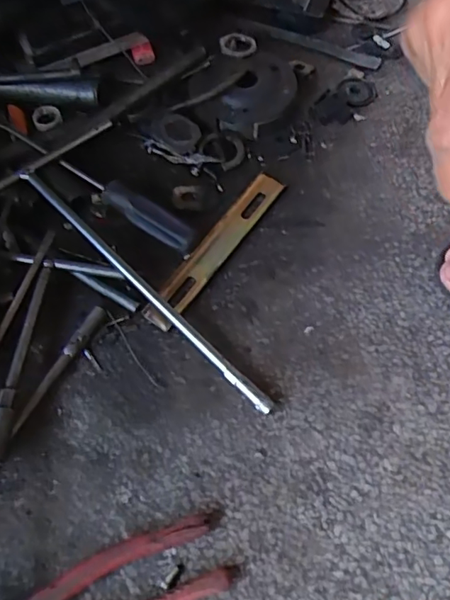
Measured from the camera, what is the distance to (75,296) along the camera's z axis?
0.435 meters

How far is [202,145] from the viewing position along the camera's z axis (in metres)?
0.501

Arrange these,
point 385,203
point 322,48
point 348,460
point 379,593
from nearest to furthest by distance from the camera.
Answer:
point 379,593, point 348,460, point 385,203, point 322,48

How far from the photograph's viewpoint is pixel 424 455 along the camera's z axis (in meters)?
0.386

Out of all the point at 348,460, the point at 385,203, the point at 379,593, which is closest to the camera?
the point at 379,593

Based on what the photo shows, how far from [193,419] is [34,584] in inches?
5.70

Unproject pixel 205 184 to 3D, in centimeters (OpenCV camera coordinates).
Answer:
(-1.8, -10.6, 48.8)

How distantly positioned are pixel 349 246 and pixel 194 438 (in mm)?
211

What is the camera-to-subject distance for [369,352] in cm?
42.1

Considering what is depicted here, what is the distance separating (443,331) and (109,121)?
34.6 centimetres

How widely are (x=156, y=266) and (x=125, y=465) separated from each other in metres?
0.171

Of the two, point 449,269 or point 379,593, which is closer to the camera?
point 379,593

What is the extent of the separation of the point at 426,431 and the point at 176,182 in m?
0.294

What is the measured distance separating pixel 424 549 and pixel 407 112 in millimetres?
403

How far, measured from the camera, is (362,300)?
1.453ft

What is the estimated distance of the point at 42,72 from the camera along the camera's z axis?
503 millimetres

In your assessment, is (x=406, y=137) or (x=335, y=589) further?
(x=406, y=137)

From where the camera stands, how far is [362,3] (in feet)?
2.030

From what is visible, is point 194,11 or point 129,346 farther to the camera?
point 194,11

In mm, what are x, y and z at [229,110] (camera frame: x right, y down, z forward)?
(4, -180, 503)

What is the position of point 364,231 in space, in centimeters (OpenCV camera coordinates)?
(12.3, -6.1, 47.5)

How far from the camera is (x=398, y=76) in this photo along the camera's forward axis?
0.566 metres

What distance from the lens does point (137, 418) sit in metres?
0.393
